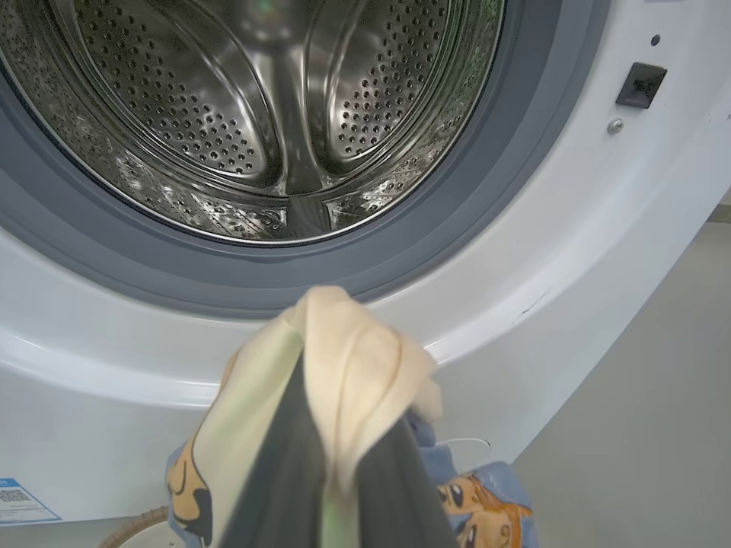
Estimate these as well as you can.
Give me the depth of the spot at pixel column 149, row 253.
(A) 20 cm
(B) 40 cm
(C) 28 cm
(A) 20 cm
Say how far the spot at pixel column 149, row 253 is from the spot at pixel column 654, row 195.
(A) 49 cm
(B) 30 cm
(B) 30 cm
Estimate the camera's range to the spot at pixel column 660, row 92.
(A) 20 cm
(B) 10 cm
(A) 20 cm
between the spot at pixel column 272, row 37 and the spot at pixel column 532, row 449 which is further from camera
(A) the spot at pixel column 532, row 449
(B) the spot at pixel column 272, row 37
(A) the spot at pixel column 532, row 449
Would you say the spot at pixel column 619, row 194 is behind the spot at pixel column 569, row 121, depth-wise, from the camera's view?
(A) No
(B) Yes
(B) Yes
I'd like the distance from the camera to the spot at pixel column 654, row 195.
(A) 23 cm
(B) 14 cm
(A) 23 cm
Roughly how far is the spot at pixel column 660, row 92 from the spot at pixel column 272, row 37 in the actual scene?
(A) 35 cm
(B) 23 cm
(A) 35 cm
